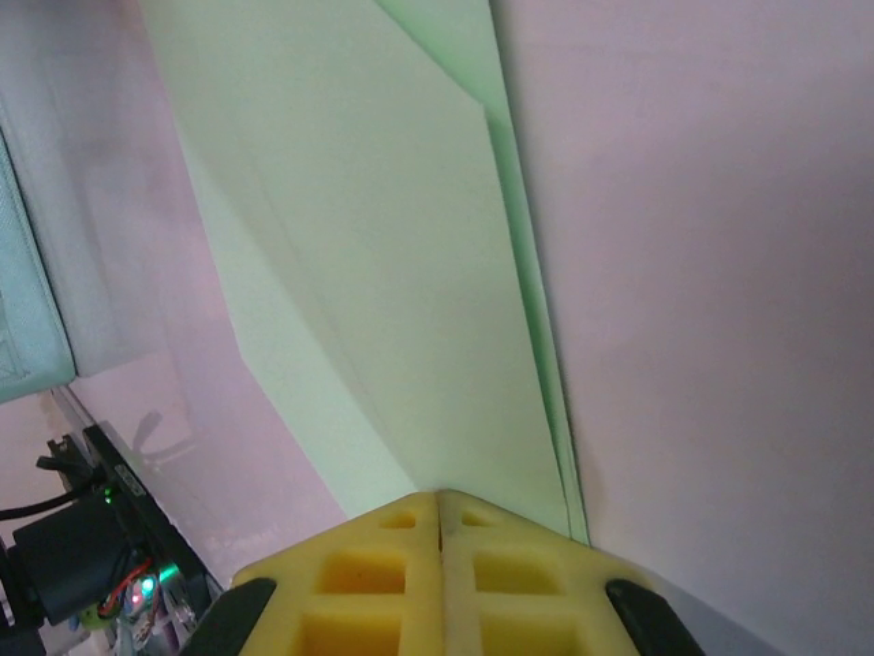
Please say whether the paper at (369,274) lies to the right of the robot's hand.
no
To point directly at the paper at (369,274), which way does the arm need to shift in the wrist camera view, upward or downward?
up
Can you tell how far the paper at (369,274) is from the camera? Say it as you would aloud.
nine centimetres
